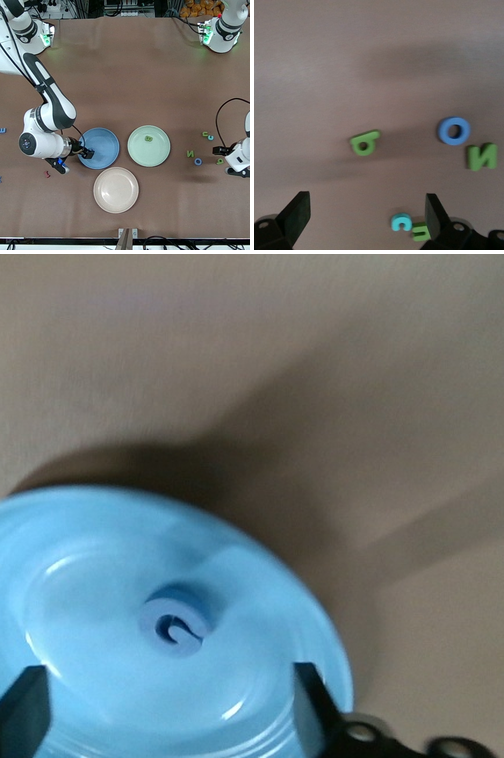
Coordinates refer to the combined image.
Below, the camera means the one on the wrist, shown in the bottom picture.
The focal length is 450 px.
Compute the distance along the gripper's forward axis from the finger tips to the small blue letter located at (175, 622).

0.030 m

